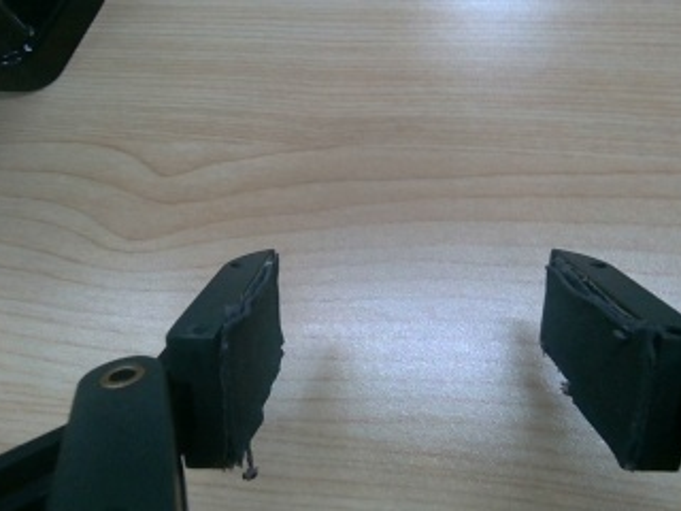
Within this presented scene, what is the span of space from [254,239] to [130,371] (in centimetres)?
8.4

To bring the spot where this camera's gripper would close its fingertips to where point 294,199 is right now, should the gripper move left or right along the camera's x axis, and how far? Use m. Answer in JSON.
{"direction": "left", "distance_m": 0.031}

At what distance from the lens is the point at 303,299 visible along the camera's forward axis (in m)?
0.139

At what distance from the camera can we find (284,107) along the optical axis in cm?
17.2

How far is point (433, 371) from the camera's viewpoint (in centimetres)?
12.4

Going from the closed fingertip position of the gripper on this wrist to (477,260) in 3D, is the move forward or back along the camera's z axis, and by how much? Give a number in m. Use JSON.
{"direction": "forward", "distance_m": 0.023}

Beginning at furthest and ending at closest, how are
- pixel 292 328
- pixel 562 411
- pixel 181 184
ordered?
pixel 181 184, pixel 292 328, pixel 562 411

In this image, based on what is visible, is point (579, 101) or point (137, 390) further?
point (579, 101)

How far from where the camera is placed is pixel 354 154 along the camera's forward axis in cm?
15.8

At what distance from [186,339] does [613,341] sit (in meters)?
0.065

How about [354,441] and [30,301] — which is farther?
[30,301]

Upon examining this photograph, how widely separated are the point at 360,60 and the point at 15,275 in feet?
0.463

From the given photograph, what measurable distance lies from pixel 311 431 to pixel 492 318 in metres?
0.058

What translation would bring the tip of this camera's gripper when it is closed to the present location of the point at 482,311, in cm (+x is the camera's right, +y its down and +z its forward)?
(2.3, 0.9, 1.6)

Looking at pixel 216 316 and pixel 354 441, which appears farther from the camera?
pixel 354 441

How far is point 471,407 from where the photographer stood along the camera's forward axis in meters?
0.118

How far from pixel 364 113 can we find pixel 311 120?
0.019m

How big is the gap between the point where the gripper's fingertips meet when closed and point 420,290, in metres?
0.023

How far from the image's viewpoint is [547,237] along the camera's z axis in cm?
13.3

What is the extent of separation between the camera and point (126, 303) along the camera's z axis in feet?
0.484

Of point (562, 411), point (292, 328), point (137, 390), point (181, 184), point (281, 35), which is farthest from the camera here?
point (281, 35)

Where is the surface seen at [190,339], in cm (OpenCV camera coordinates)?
(-2.1, 1.2, 6.8)

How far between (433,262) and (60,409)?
4.53 inches

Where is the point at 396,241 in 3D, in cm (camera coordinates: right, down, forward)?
(1.7, -0.4, 14.1)

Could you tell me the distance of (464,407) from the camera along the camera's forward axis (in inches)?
4.65

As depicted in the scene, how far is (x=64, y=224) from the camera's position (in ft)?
0.541

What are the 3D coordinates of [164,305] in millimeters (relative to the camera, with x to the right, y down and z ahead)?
(-53, 15, 145)
